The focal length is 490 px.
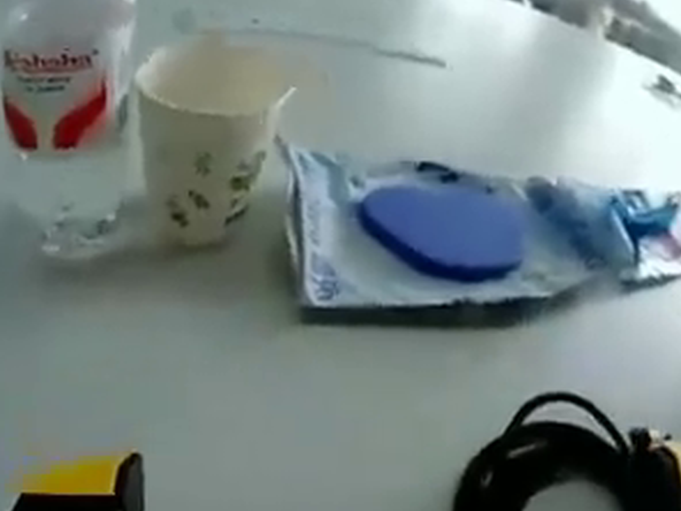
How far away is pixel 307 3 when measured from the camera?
0.570 meters

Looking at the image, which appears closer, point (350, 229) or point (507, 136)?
point (350, 229)

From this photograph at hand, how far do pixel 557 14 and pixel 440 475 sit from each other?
2.474m

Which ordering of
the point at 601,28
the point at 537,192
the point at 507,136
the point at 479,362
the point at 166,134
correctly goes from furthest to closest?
1. the point at 601,28
2. the point at 507,136
3. the point at 537,192
4. the point at 479,362
5. the point at 166,134

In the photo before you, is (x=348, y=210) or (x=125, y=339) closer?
(x=125, y=339)

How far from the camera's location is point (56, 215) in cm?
18.5

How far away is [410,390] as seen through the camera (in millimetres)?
209

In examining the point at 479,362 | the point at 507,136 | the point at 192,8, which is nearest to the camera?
the point at 479,362

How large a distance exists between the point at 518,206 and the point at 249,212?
0.609ft

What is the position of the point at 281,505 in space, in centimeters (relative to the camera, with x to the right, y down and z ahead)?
(-2.2, 8.9, 15.9)

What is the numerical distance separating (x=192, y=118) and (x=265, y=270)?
0.290ft

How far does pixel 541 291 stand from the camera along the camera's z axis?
0.842ft

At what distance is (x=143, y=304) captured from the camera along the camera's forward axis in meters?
0.204

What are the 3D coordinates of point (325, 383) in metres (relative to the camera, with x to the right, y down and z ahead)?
(-0.007, 0.054, 0.201)

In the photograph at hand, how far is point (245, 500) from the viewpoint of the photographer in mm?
156

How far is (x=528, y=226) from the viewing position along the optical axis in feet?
1.019

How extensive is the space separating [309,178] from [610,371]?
205mm

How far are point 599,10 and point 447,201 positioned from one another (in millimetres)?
2175

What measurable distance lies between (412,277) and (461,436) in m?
0.089

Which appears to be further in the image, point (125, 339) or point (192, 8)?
point (192, 8)

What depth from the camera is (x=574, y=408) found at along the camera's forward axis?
0.222 m

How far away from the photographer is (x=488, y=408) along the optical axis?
21.1 centimetres

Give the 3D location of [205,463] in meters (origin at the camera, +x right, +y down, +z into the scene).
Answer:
(-0.050, 0.075, 0.162)
